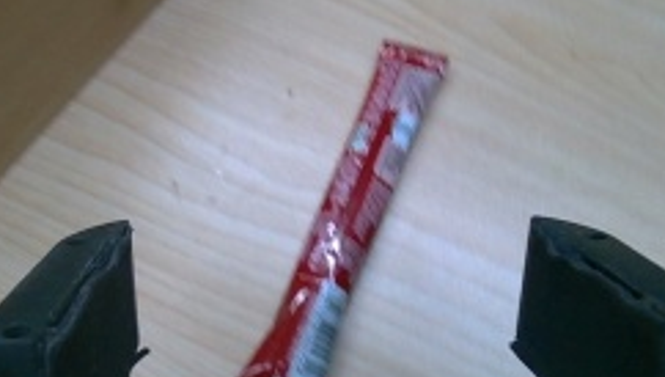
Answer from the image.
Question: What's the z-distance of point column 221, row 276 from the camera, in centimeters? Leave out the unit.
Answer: 20

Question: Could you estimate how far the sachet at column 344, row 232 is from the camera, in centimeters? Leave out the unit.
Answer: 21

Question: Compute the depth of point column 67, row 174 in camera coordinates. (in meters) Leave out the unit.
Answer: 0.22

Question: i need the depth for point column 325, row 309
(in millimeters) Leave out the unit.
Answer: 193

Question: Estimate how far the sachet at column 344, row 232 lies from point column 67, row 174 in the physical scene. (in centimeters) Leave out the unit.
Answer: 11

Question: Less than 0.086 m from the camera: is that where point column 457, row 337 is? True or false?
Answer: false

